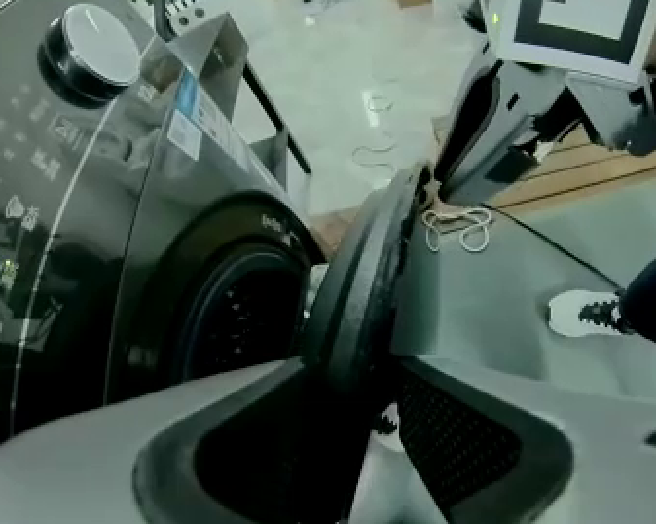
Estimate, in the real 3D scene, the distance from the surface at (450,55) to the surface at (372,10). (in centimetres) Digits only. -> 107
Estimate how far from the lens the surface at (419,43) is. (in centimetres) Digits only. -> 159
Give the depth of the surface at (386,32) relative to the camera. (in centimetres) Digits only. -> 176
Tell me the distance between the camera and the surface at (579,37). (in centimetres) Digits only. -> 6
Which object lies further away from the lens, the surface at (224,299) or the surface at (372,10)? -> surface at (372,10)
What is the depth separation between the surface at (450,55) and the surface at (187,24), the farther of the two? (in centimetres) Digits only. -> 75
